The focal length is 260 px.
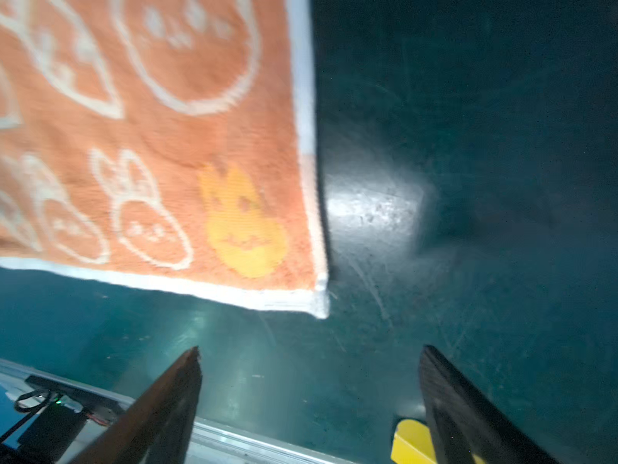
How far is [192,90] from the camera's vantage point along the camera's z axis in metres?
0.093

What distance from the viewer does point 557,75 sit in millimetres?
69

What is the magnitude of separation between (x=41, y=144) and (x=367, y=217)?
163 millimetres

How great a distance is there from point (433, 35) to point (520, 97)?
3.0 cm

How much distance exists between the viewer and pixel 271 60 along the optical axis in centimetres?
8.2

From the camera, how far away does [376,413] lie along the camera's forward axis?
201 millimetres

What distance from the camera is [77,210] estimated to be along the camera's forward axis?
14.6cm

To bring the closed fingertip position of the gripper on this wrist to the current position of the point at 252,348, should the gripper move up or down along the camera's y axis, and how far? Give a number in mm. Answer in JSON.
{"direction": "down", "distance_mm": 34}

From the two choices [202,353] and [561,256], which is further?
[202,353]

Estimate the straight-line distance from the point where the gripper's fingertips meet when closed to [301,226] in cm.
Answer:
5.1

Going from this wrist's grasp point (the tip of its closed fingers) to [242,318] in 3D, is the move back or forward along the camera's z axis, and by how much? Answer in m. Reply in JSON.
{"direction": "forward", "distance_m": 0.078}

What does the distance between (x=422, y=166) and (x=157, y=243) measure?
141 mm

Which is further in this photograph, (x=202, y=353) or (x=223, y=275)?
(x=202, y=353)

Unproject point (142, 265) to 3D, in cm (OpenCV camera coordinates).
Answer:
(-10.4, 1.9, 16.2)

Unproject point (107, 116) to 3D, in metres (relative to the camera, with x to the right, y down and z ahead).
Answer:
(-0.087, -0.047, 0.108)

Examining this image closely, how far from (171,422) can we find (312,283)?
7.5 cm

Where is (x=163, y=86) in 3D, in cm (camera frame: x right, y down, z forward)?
(-5.5, -5.2, 9.5)

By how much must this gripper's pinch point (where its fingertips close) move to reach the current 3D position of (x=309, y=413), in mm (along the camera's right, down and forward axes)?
(3, 99, 133)

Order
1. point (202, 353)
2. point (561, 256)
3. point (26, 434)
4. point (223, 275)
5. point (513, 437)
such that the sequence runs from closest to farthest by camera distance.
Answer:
point (513, 437), point (561, 256), point (223, 275), point (202, 353), point (26, 434)

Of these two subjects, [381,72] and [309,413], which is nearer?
[381,72]

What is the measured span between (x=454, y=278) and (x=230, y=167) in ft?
0.347

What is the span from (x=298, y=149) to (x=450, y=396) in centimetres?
8.8

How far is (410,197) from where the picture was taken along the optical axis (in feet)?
0.324

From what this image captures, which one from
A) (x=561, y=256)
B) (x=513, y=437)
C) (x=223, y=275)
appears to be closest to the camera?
(x=513, y=437)

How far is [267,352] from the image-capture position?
0.625 feet

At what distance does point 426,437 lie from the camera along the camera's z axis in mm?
186

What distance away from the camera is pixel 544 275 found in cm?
10.4
